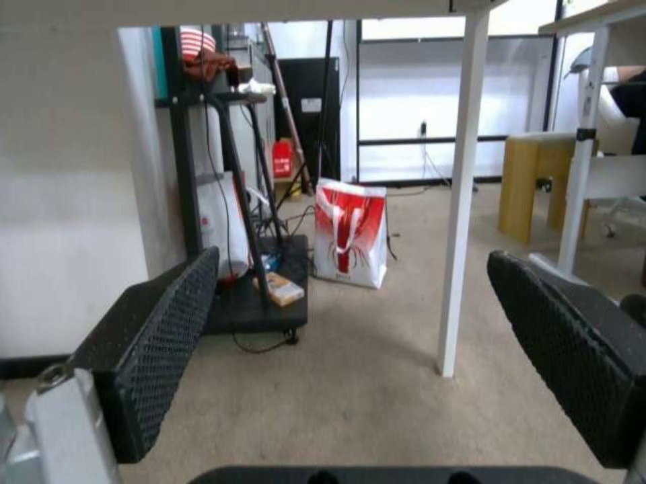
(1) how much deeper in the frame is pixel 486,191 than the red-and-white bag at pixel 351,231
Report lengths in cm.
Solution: 149 centimeters
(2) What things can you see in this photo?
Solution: A black wheeled stand with items on it, a bag with a red lobster picture, white table legs, cables, a yellowish wooden piece of furniture, part of a person at the right, and black gripper fingers.
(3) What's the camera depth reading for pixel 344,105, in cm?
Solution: 284 centimeters
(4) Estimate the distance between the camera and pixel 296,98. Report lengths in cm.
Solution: 275 centimeters
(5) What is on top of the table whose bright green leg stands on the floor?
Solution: The table leg is white, not green, and the tabletop's upper side isn't visible.
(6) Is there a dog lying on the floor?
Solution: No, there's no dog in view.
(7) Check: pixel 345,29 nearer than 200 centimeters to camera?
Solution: No
